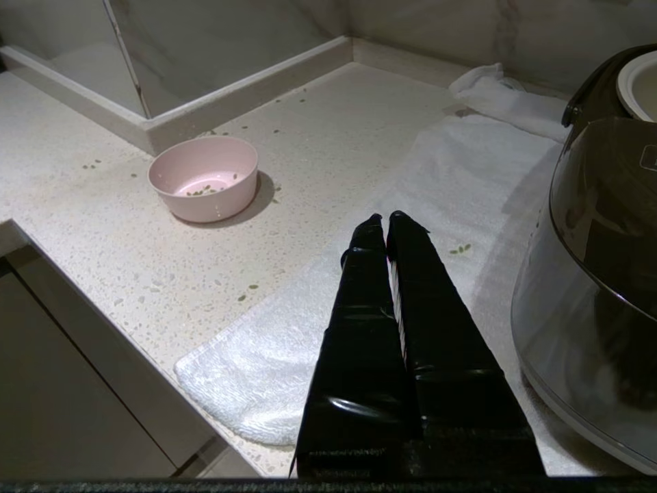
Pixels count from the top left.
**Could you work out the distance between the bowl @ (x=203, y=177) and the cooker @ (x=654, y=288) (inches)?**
Approximately 19 in.

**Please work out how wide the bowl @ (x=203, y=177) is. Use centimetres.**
12 cm, roughly.

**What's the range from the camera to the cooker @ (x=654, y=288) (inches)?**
7 in, roughly.

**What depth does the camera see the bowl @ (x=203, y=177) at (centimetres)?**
53 cm or so.

